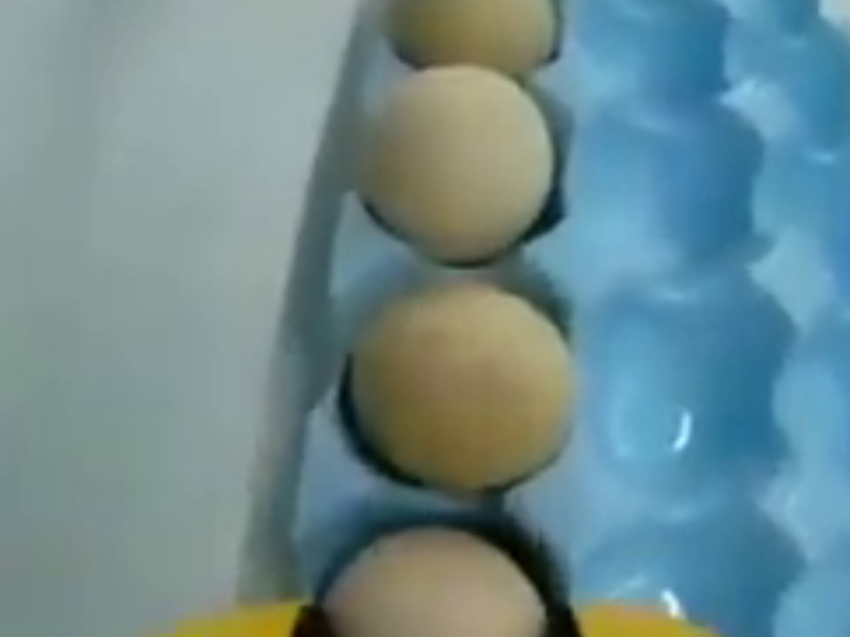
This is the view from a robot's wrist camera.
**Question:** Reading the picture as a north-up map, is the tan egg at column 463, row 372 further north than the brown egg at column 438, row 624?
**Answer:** yes

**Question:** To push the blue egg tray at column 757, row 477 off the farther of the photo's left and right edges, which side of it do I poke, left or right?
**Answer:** right

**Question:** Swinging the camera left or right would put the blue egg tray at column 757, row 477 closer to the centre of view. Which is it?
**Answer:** right

